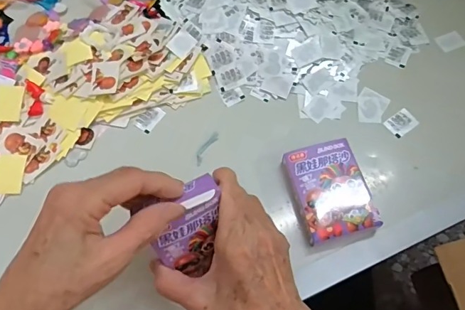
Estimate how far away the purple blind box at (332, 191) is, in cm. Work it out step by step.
Opposite edges: (313, 145), (346, 234)
True size ~ 9.1 cm
Apparent size = sqrt((346 - 313)**2 + (234 - 145)**2) = 95 px
Focal length ~ 400 px
Depth = focal length * true size / apparent size = 400 * 9.1 / 95 = 38.3 cm
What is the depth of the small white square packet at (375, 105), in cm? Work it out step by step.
Opposite edges: (368, 87), (368, 123)
True size ~ 3.9 cm
Apparent size = 123 - 87 = 36 px
Depth = focal length * true size / apparent size = 400 * 3.9 / 36 = 43.3 cm
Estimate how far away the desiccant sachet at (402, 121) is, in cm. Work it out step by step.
Opposite edges: (389, 131), (412, 115)
True size ~ 3.0 cm
Apparent size = sqrt((412 - 389)**2 + (131 - 115)**2) = 28 px
Depth = focal length * true size / apparent size = 400 * 3.0 / 28 = 42.9 cm
